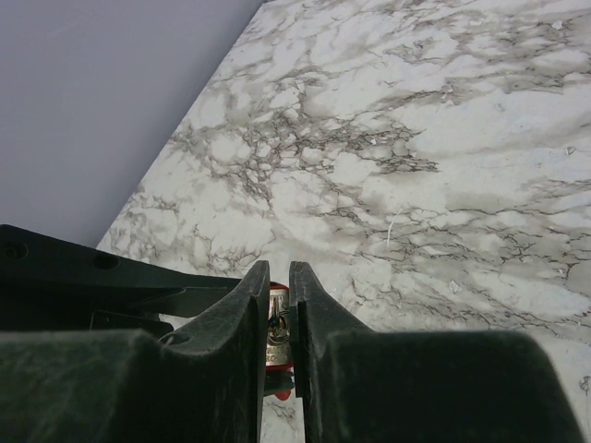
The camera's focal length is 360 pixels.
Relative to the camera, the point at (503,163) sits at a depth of 31.6 cm.
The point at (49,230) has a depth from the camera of 64.9 cm.
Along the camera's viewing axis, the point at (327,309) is 9.3 cm out.
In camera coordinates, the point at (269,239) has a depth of 43.3 cm.
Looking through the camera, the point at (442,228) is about 32.0 cm away.
